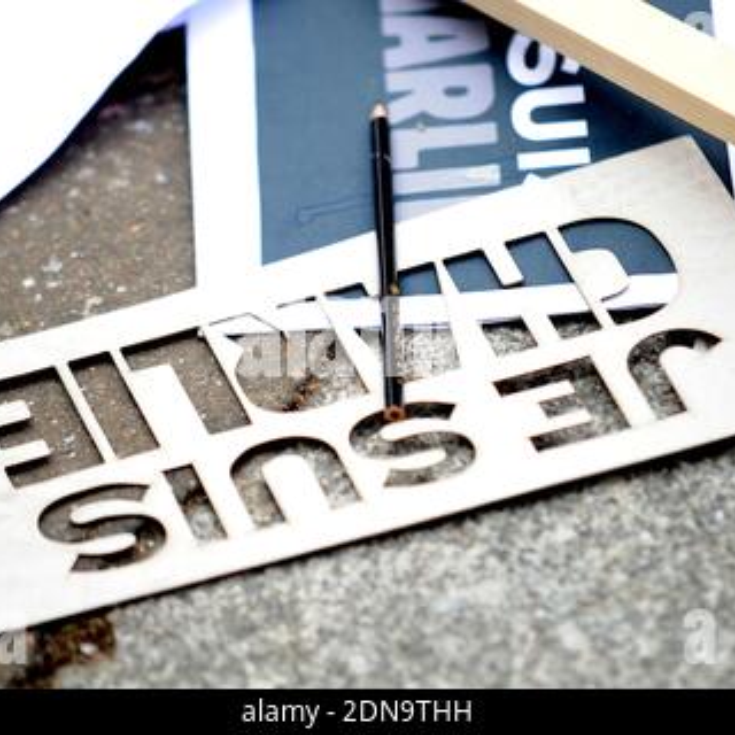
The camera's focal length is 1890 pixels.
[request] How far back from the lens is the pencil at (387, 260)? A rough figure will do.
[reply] 67 cm
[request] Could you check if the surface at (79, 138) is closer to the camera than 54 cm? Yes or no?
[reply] no
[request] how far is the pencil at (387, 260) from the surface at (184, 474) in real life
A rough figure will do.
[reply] 11 cm
